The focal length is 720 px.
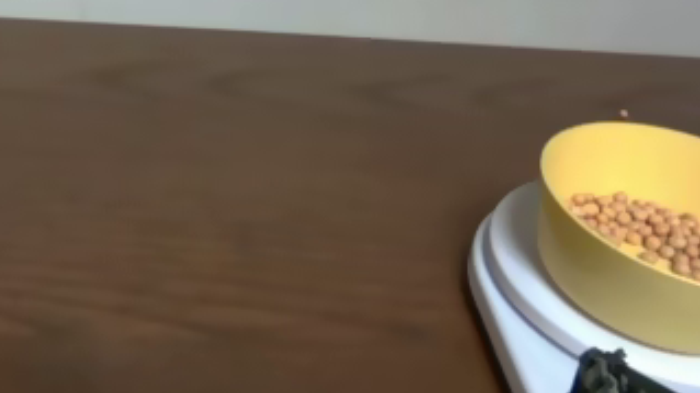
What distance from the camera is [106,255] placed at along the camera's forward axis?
34.5 centimetres

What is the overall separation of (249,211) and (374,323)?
0.10 metres

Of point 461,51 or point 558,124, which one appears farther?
point 461,51

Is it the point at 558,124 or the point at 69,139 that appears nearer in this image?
the point at 69,139

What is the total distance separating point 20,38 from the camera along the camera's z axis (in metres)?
0.52

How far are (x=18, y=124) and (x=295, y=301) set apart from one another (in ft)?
0.73

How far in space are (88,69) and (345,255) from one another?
0.26m

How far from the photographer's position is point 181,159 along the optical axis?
427 mm

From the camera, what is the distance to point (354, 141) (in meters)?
0.48

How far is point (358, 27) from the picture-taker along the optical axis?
62.6 centimetres

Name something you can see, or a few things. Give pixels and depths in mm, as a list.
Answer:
- bowl (690, 308): 287 mm

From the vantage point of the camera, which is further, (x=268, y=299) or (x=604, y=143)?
(x=604, y=143)

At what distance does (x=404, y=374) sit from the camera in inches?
12.74

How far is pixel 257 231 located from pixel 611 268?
0.17 meters

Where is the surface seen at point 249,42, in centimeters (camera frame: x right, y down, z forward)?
(-8.5, -12.8, 58.3)

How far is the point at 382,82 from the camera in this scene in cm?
56.4

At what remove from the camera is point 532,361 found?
0.31 meters

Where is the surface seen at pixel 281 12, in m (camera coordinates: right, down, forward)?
(-0.059, -0.158, 0.602)
